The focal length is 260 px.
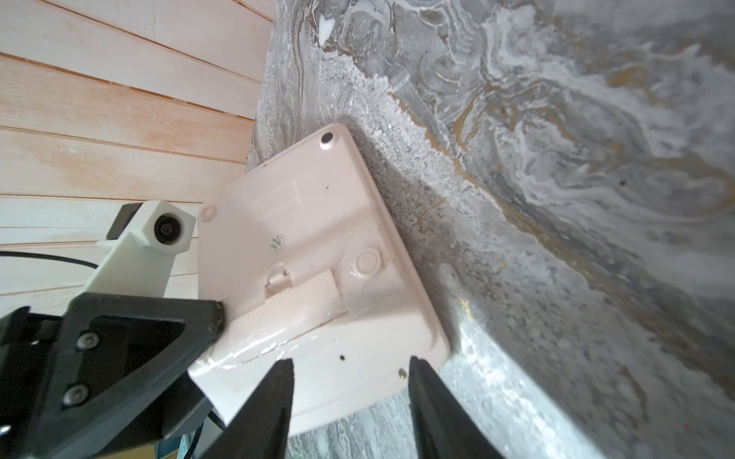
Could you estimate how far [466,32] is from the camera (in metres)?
0.106

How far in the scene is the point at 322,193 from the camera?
145 mm

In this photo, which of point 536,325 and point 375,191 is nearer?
point 536,325

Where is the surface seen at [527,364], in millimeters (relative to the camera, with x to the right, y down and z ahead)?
(64, 47, 93)

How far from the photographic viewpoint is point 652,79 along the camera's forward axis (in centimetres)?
6.9

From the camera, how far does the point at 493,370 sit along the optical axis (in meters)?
0.103

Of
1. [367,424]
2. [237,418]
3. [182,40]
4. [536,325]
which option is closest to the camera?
[237,418]

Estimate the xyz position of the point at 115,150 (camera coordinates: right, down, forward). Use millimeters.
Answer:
(-271, -81, 293)

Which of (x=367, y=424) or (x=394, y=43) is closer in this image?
(x=394, y=43)

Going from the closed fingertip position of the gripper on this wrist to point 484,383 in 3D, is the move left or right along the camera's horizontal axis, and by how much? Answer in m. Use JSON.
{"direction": "right", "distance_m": 0.054}

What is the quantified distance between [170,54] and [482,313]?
36.2cm

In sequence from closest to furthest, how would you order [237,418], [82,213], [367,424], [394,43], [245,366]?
[237,418], [245,366], [394,43], [367,424], [82,213]

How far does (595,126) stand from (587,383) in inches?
2.94

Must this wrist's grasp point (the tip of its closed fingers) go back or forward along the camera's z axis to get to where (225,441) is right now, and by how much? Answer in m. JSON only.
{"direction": "back", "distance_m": 0.037}

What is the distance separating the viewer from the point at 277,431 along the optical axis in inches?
2.97

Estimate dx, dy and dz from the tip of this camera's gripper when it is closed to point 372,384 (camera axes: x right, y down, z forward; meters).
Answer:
(0.008, 0.016, 0.021)

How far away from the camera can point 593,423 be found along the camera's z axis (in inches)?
3.16

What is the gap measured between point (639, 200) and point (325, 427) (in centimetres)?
21.9

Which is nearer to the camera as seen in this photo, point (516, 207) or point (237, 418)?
point (237, 418)

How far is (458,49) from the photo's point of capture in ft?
0.359

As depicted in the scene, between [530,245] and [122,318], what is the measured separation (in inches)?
6.96

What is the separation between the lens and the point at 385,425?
148 mm

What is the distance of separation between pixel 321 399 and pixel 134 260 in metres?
0.130

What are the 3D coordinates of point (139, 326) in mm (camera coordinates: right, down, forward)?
(-104, 46, 126)

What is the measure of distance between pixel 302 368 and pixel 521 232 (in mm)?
103

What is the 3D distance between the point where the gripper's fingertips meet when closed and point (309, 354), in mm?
26

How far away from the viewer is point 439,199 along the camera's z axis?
118mm
